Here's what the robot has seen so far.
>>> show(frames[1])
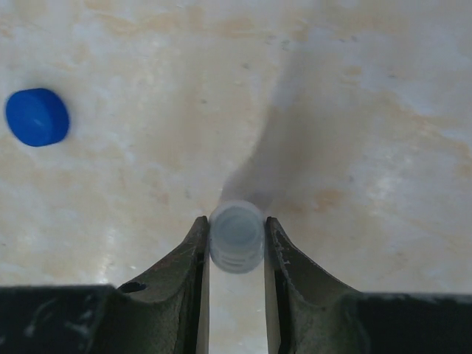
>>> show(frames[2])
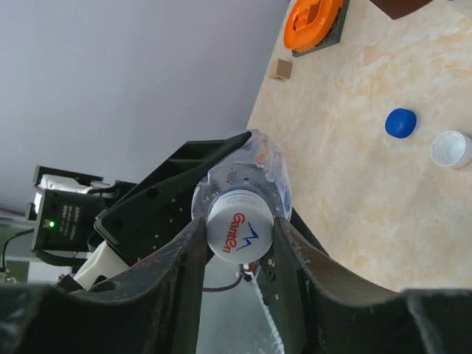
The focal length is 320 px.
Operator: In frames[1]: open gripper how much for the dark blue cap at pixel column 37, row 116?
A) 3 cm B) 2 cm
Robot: A
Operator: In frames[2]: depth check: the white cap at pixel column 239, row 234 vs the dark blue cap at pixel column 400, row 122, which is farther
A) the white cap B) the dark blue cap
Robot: B
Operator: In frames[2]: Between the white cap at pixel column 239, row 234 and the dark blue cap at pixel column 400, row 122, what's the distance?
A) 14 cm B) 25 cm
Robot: B
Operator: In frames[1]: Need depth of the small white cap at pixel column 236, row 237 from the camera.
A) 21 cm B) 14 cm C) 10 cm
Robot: B
